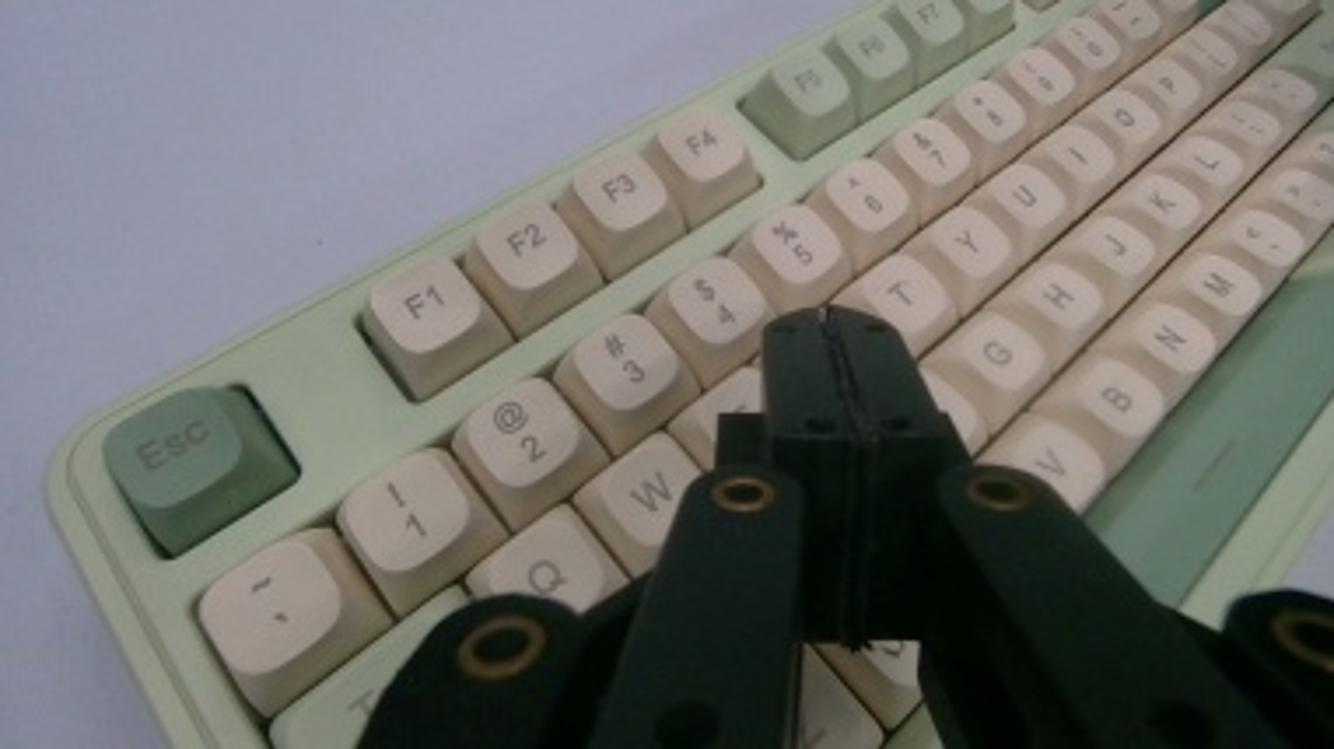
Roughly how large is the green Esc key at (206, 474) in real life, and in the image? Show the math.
Actual size ≈ 1.8 cm
Edge pixels: (161, 404), (233, 517)
Size in pixels = sqrt((233 - 161)^2 + (517 - 404)^2) = 134 px
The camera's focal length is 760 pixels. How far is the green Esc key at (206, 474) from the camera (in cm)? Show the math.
Distance = focal length * actual size / size in pixels = 760 * 1.8 / 134 = 10.2 cm
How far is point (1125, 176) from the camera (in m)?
0.167
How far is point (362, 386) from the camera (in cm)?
12.1
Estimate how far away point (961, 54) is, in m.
0.176
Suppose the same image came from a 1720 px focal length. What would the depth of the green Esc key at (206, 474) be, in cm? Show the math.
Distance = focal length * actual size / size in pixels = 1720 * 1.8 / 134 = 23.1 cm
